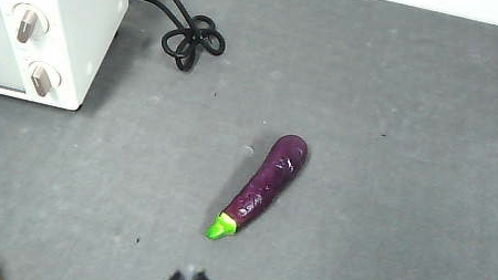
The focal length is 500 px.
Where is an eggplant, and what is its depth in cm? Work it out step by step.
Pixel: (286, 159)
Edge pixels: (248, 182), (271, 201)
Size in the image = sqrt((271 - 248)^2 + (201 - 182)^2) = 30 px
Real size ≈ 3.4 cm
Distance = focal length * real size / size in the image = 500 * 3.4 / 30 = 56.7 cm
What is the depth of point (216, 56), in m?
0.71
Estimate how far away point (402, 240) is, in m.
0.56
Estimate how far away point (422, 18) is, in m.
0.78
